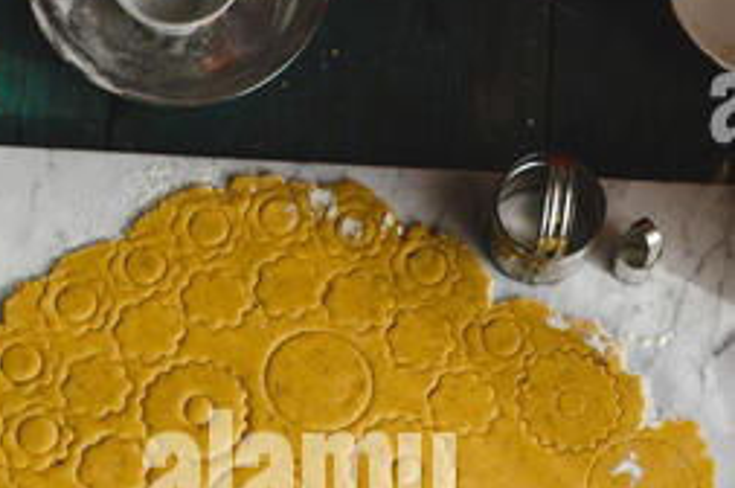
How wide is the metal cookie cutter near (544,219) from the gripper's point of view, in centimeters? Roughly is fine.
5 cm.
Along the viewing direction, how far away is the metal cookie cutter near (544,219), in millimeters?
978 mm.
